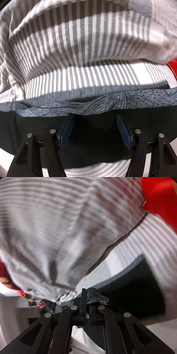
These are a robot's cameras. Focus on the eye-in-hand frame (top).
Query: Which is farther out, the striped grey-and-white bedsheet located at x=97, y=76 or the rumpled striped duvet located at x=81, y=40?
Result: The striped grey-and-white bedsheet.
Query: So which is further, the point at x=124, y=48 or the point at x=156, y=80?
Result: The point at x=156, y=80.
Query: Estimate the distance from the camera to the point at x=92, y=77. Report lengths in cm.
Result: 23.2 cm.
Query: Tell me which of the point at x=55, y=76 and the point at x=125, y=134 sits nearer to the lens.
Result: The point at x=125, y=134.
Query: what depth is the point at x=78, y=77 at
Report lengths in cm.
Result: 23.5 cm.
Query: From the camera's point of view, is the point at x=77, y=83 more than 56 cm away?
Result: No.
